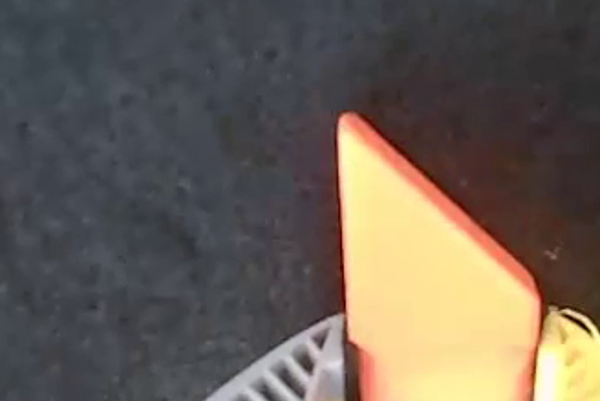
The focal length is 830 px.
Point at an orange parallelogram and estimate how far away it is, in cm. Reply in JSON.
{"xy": [427, 282], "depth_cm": 11.0}
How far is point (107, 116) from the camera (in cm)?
10.9
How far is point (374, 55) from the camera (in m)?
0.105
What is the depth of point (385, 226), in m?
0.109
